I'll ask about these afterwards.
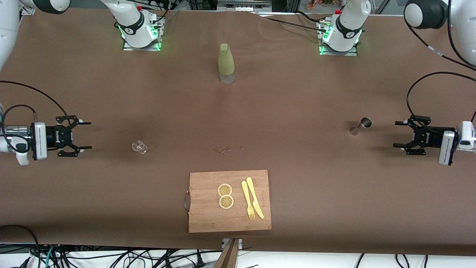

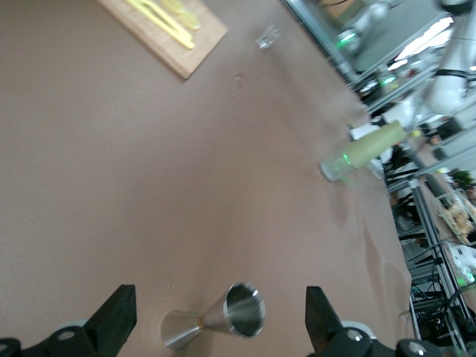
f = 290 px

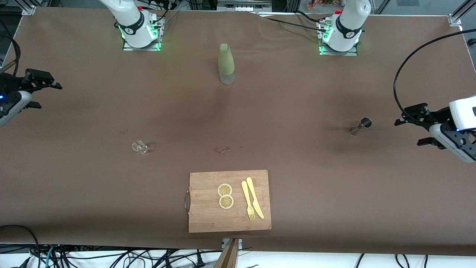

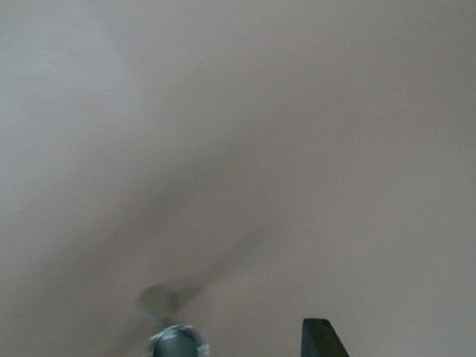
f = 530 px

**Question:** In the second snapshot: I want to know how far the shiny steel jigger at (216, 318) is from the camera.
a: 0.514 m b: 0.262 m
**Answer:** b: 0.262 m

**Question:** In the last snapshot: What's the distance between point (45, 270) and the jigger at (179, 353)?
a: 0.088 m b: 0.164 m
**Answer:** b: 0.164 m

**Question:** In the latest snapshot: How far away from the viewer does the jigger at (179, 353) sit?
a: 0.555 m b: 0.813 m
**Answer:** a: 0.555 m

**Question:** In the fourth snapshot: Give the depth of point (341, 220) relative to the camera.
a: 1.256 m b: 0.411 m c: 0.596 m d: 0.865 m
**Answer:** c: 0.596 m

